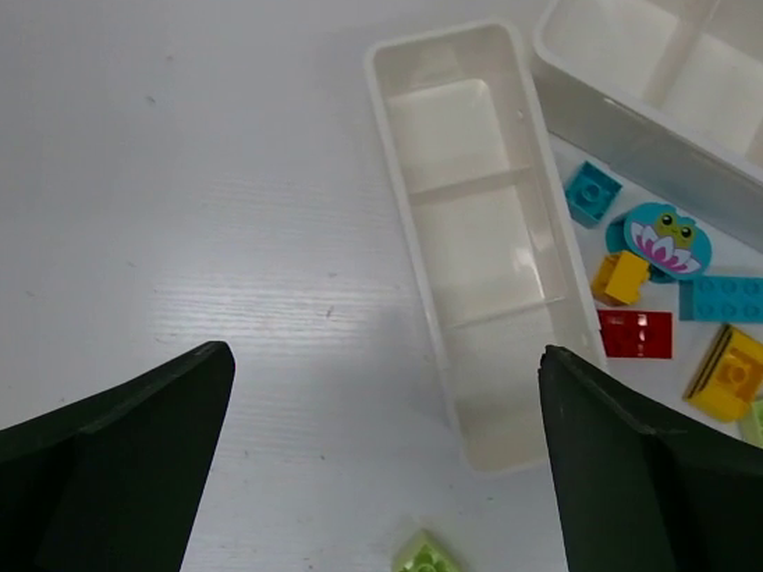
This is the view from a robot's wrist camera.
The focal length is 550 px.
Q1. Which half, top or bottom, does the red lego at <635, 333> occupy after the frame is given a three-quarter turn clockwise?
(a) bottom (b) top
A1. b

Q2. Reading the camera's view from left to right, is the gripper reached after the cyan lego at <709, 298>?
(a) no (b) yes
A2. a

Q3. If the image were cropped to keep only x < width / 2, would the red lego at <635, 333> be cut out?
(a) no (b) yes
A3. b

